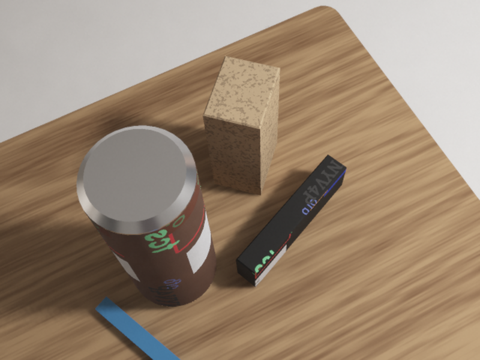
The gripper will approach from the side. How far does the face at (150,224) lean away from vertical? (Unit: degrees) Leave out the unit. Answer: 45
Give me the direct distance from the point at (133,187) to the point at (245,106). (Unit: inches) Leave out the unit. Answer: 4
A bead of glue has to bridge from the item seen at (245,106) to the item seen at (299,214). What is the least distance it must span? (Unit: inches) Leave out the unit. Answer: 1
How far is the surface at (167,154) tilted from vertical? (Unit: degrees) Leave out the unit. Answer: 90
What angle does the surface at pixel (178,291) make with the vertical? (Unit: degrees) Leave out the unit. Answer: 0
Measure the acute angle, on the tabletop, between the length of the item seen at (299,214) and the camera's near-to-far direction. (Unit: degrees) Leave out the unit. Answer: 44
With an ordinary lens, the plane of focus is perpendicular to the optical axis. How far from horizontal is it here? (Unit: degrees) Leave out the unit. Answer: 26
